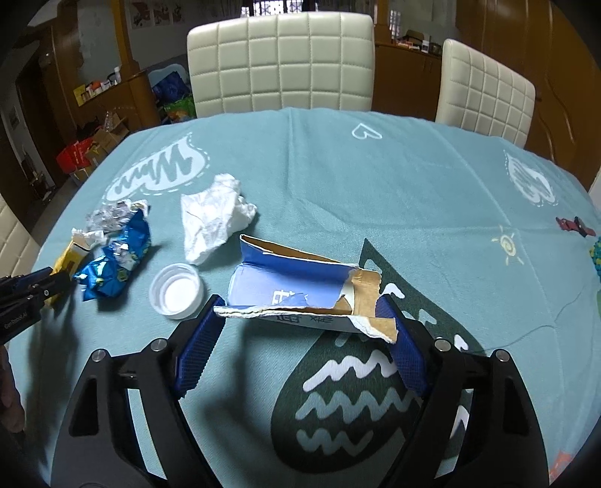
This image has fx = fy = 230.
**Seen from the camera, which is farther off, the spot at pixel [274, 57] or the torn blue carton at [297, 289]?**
spot at pixel [274, 57]

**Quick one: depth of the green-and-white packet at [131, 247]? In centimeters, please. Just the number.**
No green-and-white packet in this image.

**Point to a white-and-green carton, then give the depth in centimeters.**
No white-and-green carton in this image.

